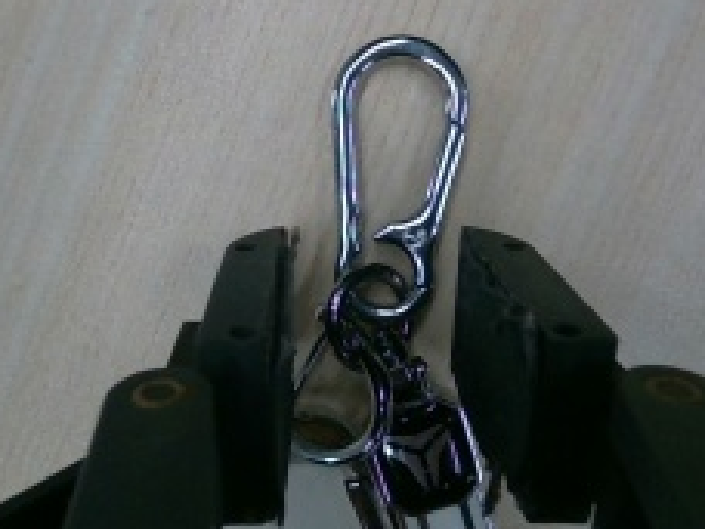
Is the surface at [381, 106] less than 5.7 centimetres out from the lens? Return a boolean. Answer: false
How far away does the surface at [224, 66] sit from the point where this was shot? Answer: 11.2 centimetres
how far between the surface at [224, 66] and the surface at [276, 481] Answer: 7.0 centimetres
Work out whether the surface at [320, 456] or the surface at [276, 481] is the more distant one. Answer: the surface at [320, 456]
The surface at [255, 150] closer than 19 centimetres to the lens? Return a boolean. Answer: true
How far does the surface at [326, 521] lie from the point of view of this shot? Answer: 12.0 centimetres
What's the 3D distance the surface at [320, 456] to the surface at [255, 150]? Answer: 5.2 centimetres
Guess how far the surface at [619, 38] is from the lens. Answer: 11.0 centimetres
